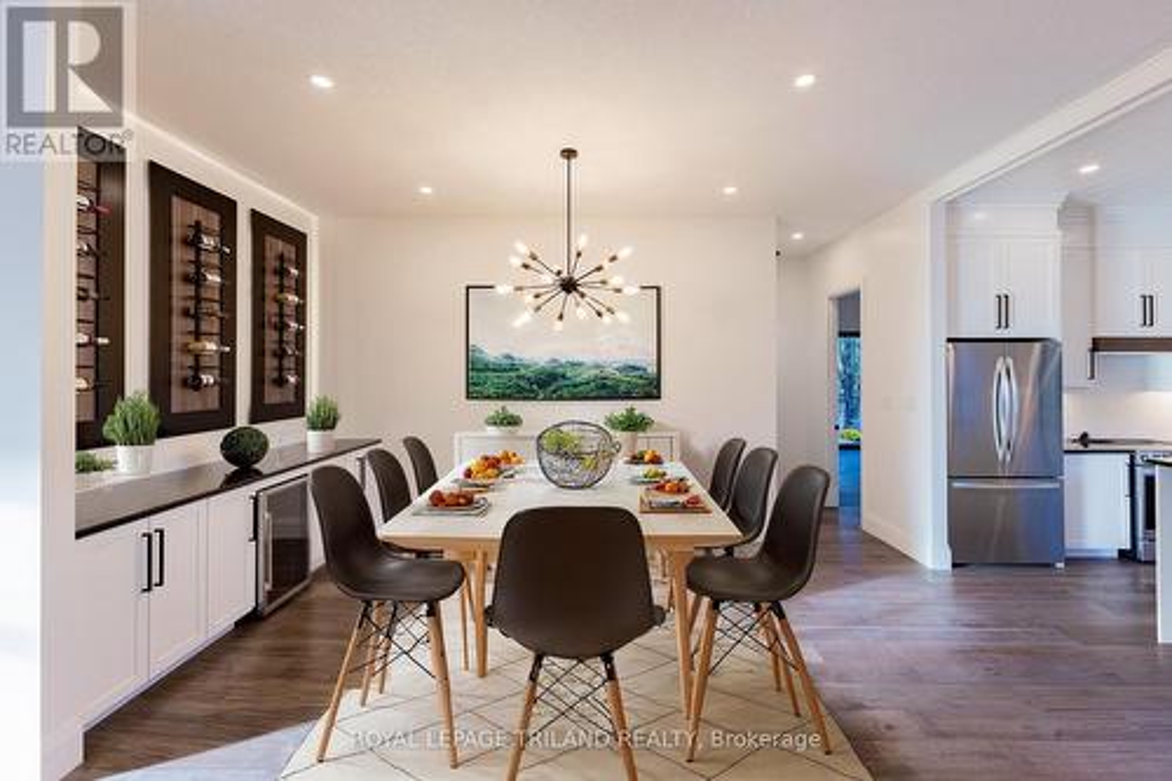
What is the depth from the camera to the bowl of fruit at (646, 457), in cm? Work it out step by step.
Edge pixels: (626, 459), (663, 459)
Actual span parallel to the image plane ≈ 21.9 cm
Span in the image = 663 − 626 = 37 px
Focal length ≈ 650 px
Distance from the camera = focal length × actual span ÷ span in the image = 650 × 21.9 ÷ 37 = 384.7 cm
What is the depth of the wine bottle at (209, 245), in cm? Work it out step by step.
Edge pixels: (188, 238), (230, 248)
Actual span parallel to the image plane ≈ 26.2 cm
Span in the image = √((230 − 188)² + (248 − 238)²) = 43 px
Distance from the camera = focal length × actual span ÷ span in the image = 650 × 26.2 ÷ 43 = 396.0 cm
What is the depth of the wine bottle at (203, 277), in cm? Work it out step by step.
Edge pixels: (184, 277), (223, 278)
Actual span parallel to the image plane ≈ 23.2 cm
Span in the image = √((223 − 184)² + (278 − 277)²) = 39 px
Distance from the camera = focal length × actual span ÷ span in the image = 650 × 23.2 ÷ 39 = 386.7 cm
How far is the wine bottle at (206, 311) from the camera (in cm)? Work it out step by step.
Edge pixels: (183, 311), (227, 312)
Actual span parallel to the image plane ≈ 26.9 cm
Span in the image = √((227 − 183)² + (312 − 311)²) = 44 px
Distance from the camera = focal length × actual span ÷ span in the image = 650 × 26.9 ÷ 44 = 397.4 cm
